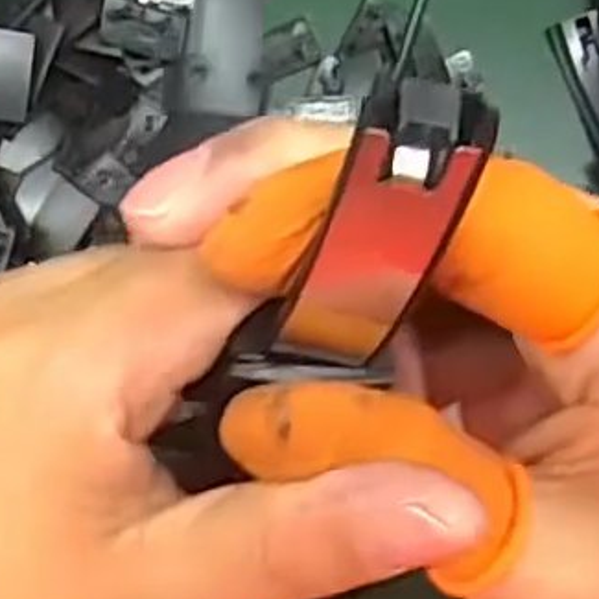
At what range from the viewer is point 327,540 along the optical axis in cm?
16.0

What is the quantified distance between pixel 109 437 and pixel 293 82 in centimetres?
21.4

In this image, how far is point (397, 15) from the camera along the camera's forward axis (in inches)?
14.26

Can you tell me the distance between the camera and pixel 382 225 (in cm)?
14.4

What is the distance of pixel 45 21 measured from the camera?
1.081 feet

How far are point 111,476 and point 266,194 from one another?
0.050m

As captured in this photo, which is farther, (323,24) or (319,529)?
(323,24)

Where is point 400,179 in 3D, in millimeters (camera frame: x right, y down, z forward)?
(12, -15, 141)

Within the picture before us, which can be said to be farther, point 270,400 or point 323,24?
point 323,24

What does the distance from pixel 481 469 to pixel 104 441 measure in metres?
0.058

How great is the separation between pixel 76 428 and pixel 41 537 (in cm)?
1.9

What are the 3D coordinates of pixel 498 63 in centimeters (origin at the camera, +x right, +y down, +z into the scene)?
(6.4, -7.6, 37.1)

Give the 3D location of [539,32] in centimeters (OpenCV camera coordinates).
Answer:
(7.8, -8.7, 37.4)

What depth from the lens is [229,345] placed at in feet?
0.545

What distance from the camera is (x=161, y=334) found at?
0.163 metres

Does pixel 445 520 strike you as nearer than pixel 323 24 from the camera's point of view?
Yes

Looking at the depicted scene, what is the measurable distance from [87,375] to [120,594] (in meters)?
0.037

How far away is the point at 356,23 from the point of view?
0.362 meters

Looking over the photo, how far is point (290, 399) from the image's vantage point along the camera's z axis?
0.160 metres

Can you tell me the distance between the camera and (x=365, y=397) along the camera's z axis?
165 millimetres

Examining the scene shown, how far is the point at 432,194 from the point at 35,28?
0.218 m
